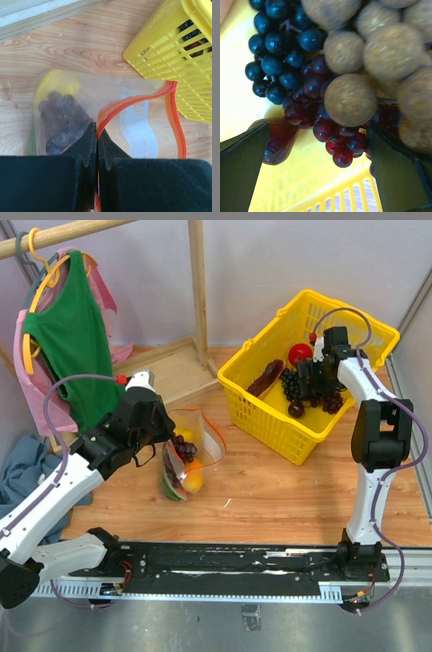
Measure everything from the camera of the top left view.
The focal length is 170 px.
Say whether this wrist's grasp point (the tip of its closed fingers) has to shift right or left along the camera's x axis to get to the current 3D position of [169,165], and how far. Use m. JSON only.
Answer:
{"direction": "right", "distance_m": 0.020}

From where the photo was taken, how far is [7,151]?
0.308m

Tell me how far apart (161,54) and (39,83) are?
0.776 feet

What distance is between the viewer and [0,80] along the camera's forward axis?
1.019 feet

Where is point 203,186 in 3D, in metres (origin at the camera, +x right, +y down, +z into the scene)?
(0.018, 0.014, 0.031)

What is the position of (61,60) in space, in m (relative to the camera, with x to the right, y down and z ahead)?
(-0.094, -0.095, 0.358)

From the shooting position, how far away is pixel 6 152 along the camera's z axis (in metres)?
0.308

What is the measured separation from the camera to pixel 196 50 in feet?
0.825

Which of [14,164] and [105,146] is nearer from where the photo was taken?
[14,164]

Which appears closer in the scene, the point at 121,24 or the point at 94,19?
the point at 94,19

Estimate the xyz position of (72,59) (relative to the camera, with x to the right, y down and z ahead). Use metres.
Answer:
(-0.073, -0.099, 0.367)

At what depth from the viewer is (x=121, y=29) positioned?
16.53 inches

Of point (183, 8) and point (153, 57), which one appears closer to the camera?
point (183, 8)

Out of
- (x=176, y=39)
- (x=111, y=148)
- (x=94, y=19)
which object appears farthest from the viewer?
(x=94, y=19)

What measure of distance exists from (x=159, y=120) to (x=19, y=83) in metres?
0.338

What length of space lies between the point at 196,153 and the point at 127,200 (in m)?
0.544

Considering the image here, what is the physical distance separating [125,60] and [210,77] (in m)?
0.188

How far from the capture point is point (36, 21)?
0.313m

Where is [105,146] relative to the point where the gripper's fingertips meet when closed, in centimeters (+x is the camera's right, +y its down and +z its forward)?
(0.7, 0.2, -5.4)

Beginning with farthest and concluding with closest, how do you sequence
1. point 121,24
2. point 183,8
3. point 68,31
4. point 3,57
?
point 121,24
point 68,31
point 3,57
point 183,8

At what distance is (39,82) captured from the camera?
33.8 centimetres

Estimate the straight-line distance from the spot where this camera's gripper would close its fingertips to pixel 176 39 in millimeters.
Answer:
196

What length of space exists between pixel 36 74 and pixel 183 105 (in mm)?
338

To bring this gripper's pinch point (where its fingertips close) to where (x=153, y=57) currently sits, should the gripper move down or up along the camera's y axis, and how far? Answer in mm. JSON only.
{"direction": "up", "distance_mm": 111}

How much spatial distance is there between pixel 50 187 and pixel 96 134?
0.291ft

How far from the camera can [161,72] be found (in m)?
0.355

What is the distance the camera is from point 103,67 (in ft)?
1.297
